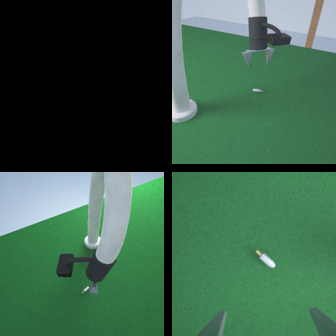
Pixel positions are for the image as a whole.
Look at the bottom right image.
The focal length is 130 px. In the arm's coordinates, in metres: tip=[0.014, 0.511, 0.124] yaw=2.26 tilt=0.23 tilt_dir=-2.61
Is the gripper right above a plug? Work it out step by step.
Plug: at (266, 259)
Going straight down, the gripper lands at: (259, 269)
Error right in the picture ≈ 0.010 m
Error up in the picture ≈ 0.020 m
Picture right, in the arm's axes = (cos(yaw), sin(yaw)) = (cos(2.26), sin(2.26)) = (-0.636, 0.772)
Picture up, in the arm's axes = (-sin(yaw), cos(yaw)) = (-0.772, -0.636)
Move = error right × picture right + error up × picture up = 0.010 × (-0.636, 0.772) + 0.020 × (-0.772, -0.636) = (-0.022, -0.005) m
Goal = tip + move = (0.014, 0.511) + (-0.022, -0.005) = (-0.008, 0.506) m
Distance to move = √((-0.022)² + (-0.005)²) = 0.023 m
Lined up (within 0.02 m)? 0.023 ≥ 0.02, so no
